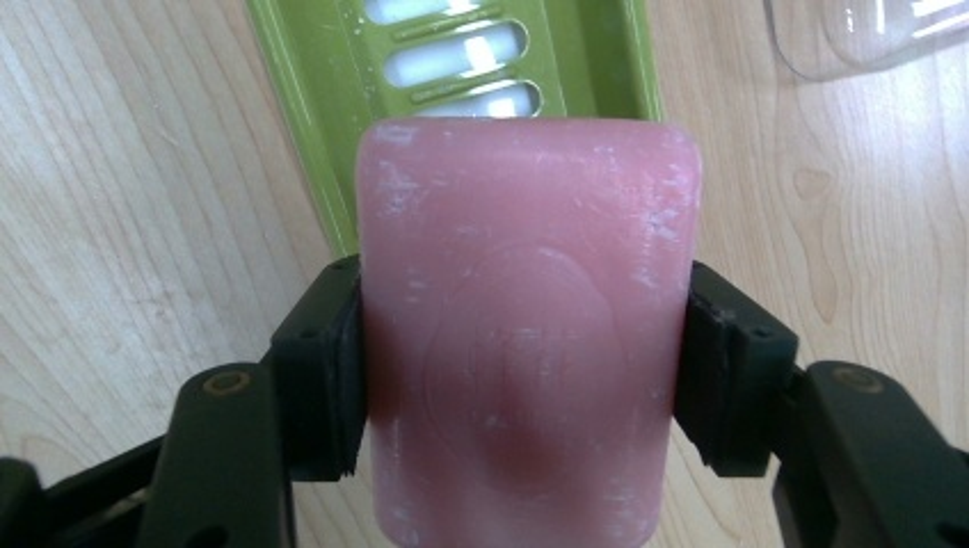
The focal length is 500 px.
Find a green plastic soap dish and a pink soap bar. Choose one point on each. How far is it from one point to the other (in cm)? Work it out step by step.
Green plastic soap dish: at (371, 60), depth: about 11.8 cm
Pink soap bar: at (529, 213), depth: about 6.9 cm
Gap across the image: about 5.4 cm
Depth gap = 11.8 - 6.9 = 4.9 cm
Total distance = sqrt(gap across the image^2 + depth gap^2) = sqrt(5.4^2 + 4.9^2) = 7.3 cm
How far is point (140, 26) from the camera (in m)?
0.137
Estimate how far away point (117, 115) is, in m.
0.141
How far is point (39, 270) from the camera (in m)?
0.148
